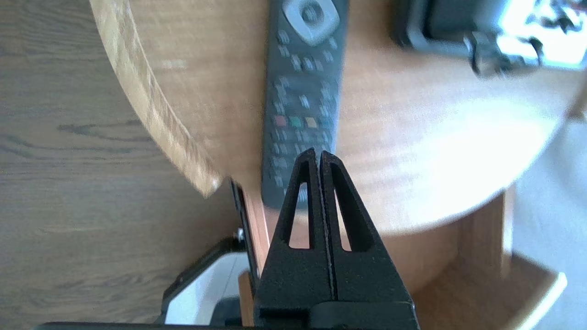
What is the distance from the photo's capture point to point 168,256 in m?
0.801

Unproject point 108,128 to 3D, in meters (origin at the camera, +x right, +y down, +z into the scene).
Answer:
(-0.444, -0.097, 0.712)

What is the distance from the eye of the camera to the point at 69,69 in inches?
26.48

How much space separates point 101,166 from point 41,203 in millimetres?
160

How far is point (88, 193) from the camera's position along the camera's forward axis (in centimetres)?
72.6

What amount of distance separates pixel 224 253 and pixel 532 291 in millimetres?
461

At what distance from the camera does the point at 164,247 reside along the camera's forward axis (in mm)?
795

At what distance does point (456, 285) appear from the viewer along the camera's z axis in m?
0.368

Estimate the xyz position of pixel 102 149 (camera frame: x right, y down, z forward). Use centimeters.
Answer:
(-46.1, -4.7, 71.7)

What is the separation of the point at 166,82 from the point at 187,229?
0.676 metres

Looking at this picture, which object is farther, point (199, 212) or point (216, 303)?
point (199, 212)

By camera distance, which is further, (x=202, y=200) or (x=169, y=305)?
(x=202, y=200)

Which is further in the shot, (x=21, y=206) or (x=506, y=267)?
(x=21, y=206)

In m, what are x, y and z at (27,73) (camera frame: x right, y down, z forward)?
(-0.587, -0.210, 0.654)

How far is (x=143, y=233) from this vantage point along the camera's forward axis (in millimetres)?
775

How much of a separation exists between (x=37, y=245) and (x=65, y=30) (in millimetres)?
511

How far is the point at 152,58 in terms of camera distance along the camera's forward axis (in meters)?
0.190

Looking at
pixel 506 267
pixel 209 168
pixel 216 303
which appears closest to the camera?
pixel 209 168

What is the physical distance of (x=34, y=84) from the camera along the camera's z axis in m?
0.661

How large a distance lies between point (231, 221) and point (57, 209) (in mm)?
416

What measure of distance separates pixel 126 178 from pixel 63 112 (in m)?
0.199

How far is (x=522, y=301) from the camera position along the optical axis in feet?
1.007

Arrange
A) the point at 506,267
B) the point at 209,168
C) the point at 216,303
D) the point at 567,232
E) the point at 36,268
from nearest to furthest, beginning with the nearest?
1. the point at 209,168
2. the point at 506,267
3. the point at 567,232
4. the point at 216,303
5. the point at 36,268
